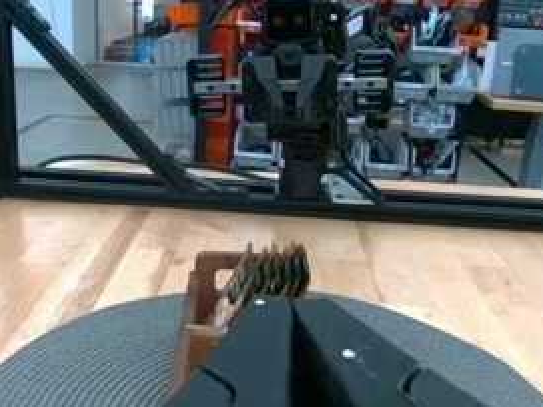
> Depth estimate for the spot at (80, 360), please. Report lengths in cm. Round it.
43 cm
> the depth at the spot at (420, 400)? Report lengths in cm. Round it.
7 cm
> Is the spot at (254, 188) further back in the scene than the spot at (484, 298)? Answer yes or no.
yes
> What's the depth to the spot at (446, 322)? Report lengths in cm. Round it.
53 cm
